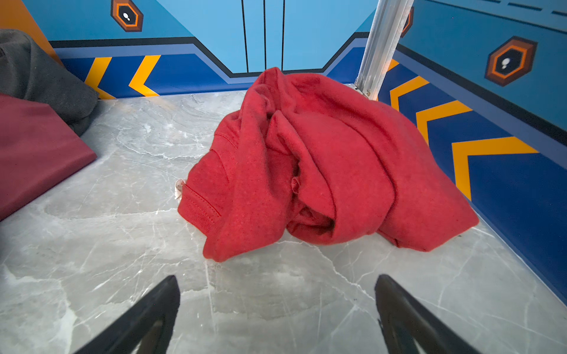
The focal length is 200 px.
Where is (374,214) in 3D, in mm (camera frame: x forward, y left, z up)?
(147, -72, -30)

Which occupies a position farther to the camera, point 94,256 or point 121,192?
point 121,192

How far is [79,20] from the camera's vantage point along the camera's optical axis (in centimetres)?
31.5

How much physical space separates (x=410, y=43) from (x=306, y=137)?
1.099 feet

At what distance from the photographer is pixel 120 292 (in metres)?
0.16

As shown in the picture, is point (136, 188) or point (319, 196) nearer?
point (319, 196)

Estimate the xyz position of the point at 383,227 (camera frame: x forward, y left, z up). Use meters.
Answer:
(0.171, -0.091, -0.045)

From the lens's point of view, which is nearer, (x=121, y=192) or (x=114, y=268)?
(x=114, y=268)

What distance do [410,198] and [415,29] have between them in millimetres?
337

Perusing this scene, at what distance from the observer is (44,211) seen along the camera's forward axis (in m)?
0.20

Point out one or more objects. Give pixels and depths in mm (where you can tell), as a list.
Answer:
- blue wall (506,189): 241 mm
- table (92,260): 174 mm
- small white tag (178,188)
- cloth (322,159): 155 mm

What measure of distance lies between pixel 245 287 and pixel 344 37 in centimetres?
44.9

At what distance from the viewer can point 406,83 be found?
370 mm

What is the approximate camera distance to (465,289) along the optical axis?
0.17m

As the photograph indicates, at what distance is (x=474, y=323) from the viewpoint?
0.15m

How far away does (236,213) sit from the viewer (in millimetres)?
147

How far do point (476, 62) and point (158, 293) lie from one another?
0.40 meters

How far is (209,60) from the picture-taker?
386 mm
